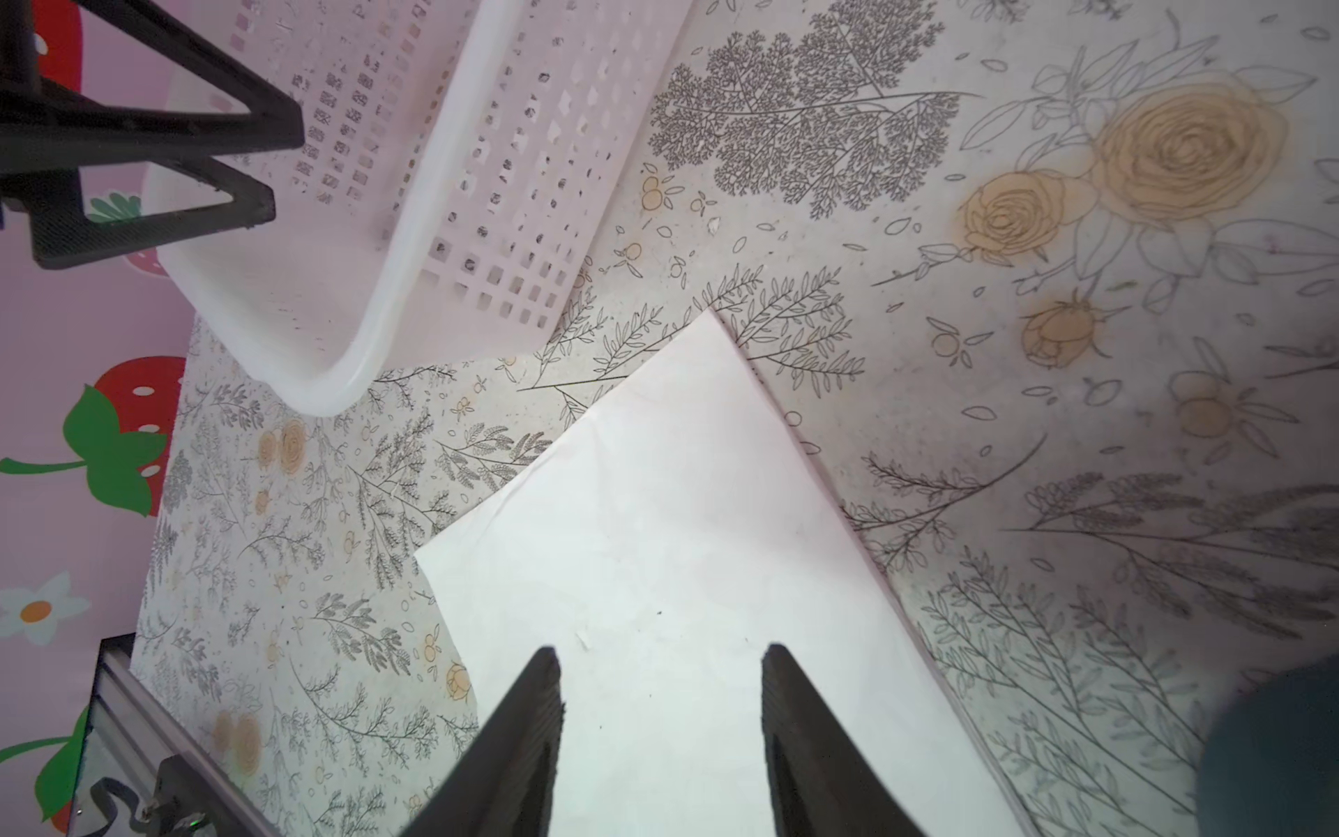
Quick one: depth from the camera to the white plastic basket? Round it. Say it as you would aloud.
thirteen centimetres

